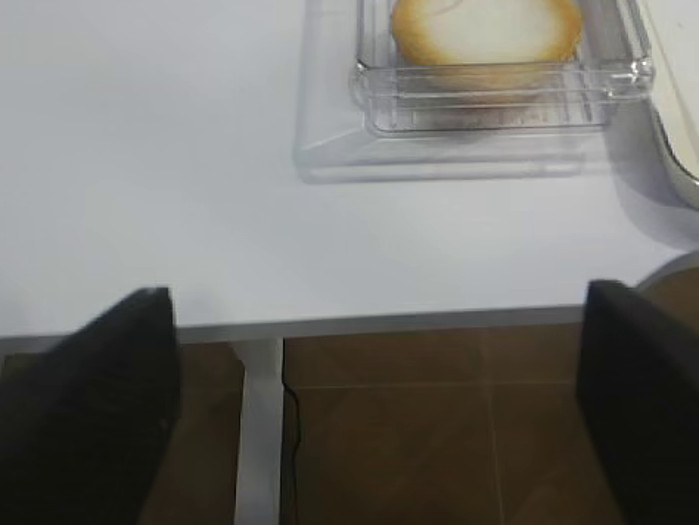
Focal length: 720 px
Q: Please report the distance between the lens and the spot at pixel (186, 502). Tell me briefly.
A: Looking through the camera, the spot at pixel (186, 502) is about 1.107m away.
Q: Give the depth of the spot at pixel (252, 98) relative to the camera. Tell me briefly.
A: From the lens, the spot at pixel (252, 98) is about 0.383m away.
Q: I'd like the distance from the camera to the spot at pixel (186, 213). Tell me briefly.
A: The camera is separated from the spot at pixel (186, 213) by 0.349m.
